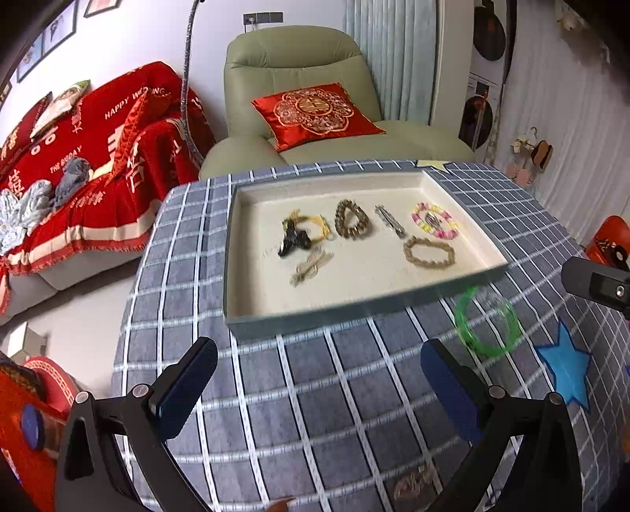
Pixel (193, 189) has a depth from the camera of 37 cm.
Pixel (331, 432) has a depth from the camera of 14 cm.
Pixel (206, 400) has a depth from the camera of 16 cm.
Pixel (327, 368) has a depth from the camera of 18 cm.
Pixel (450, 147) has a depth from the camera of 72 cm.
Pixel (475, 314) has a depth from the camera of 20 cm.
